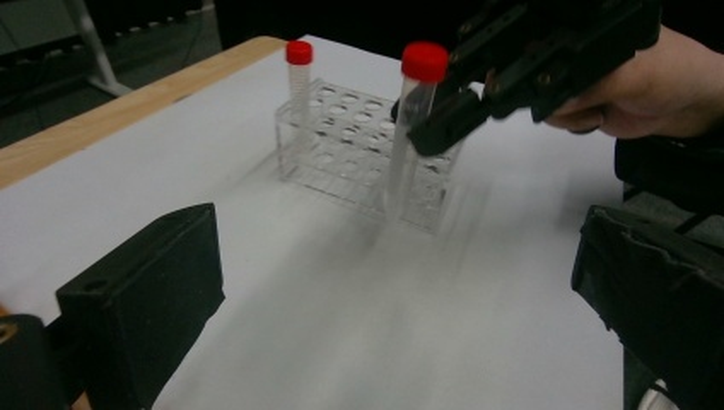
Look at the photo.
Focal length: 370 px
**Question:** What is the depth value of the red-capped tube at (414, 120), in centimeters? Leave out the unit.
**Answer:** 18.8

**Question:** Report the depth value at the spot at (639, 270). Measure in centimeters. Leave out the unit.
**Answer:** 7.0

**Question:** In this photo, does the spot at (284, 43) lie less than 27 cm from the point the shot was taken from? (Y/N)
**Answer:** N

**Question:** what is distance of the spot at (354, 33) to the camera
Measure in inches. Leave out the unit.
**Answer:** 46.7

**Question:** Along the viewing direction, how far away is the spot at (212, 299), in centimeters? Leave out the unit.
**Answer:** 8.3

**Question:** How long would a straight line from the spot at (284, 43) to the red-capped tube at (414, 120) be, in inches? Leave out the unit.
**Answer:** 21.3

